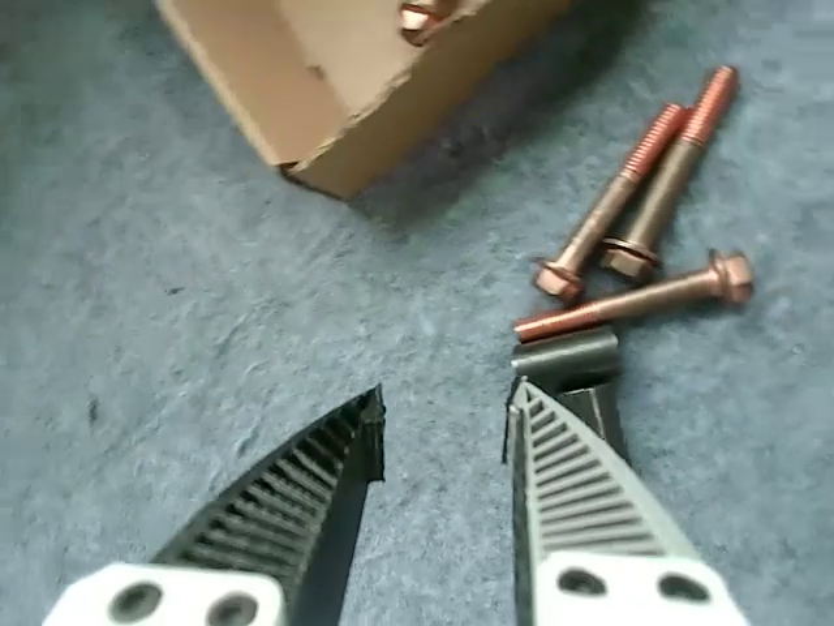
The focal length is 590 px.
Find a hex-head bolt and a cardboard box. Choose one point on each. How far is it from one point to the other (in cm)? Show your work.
Hex-head bolt: pixel (557, 279), depth ≈ 19.4 cm
Cardboard box: pixel (331, 97), depth ≈ 23.1 cm
Difference across the image ≈ 10.8 cm
Depth difference = 23.1 - 19.4 = 3.7 cm
Straight-line distance = √(difference across the image² + depth difference²) = √(10.8² + 3.7²) = 11.4 cm
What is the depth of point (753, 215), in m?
0.189
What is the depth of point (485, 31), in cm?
18.8
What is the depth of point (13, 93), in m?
0.293
